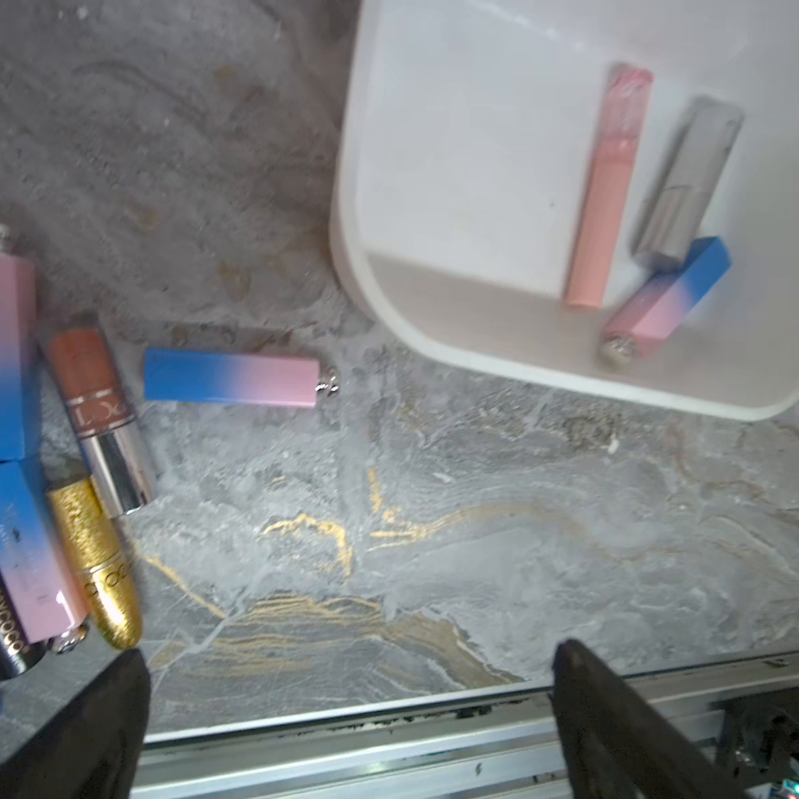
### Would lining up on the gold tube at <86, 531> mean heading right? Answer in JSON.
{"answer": false}

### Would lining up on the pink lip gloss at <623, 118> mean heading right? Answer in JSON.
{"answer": true}

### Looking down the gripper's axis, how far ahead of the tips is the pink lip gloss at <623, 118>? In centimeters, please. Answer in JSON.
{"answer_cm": 19.8}

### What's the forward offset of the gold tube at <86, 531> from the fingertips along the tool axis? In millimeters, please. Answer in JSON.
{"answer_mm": 77}

